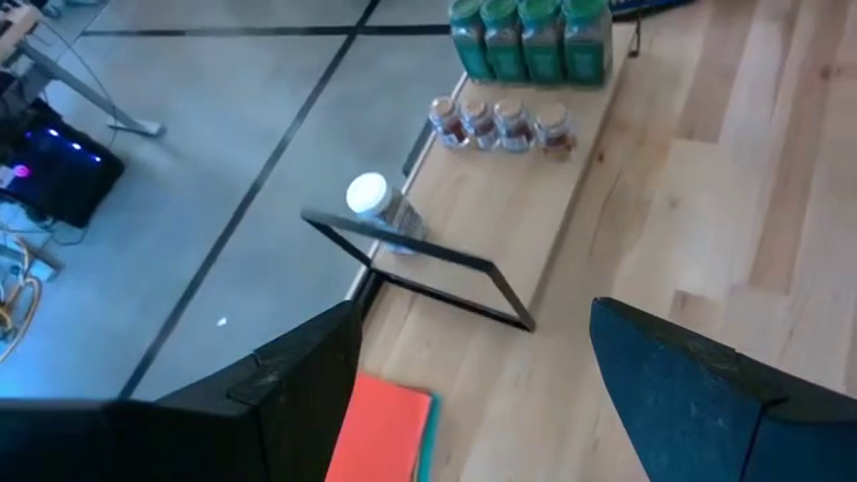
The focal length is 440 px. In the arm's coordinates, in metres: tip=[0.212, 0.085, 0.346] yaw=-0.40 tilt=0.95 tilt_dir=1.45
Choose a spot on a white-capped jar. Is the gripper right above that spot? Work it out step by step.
White-capped jar: pixel (379, 205)
Going straight down, the gripper lands at: (588, 455)
Error right in the picture ~ -0.142 m
Error up in the picture ~ 0.210 m
Picture right, in the arm's axes = (cos(yaw), sin(yaw)) = (cos(-0.40), sin(-0.40)) = (0.921, -0.389)
Picture up, in the arm's axes = (-sin(yaw), cos(yaw)) = (0.389, 0.921)
Move = error right * picture right + error up * picture up = -0.142 * (0.921, -0.389) + 0.210 * (0.389, 0.921) = (-0.049, 0.249) m
Goal = tip + move = (0.212, 0.085) + (-0.049, 0.249) = (0.163, 0.334) m
Length of the move = sqrt((-0.049)**2 + 0.249**2) = 0.254 m
Lined up (within 0.02 m)? 0.254 >= 0.02, so no
